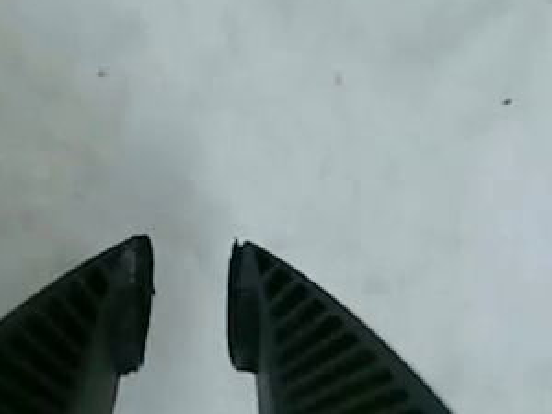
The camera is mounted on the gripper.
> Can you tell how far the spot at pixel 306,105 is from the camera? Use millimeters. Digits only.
143
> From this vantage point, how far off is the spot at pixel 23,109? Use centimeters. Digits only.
13.4
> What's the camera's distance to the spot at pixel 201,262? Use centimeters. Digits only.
14.3
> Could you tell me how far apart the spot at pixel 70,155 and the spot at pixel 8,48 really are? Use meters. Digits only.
0.020
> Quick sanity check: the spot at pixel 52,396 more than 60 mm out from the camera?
Yes.
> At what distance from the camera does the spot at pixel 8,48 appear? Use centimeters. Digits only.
13.2
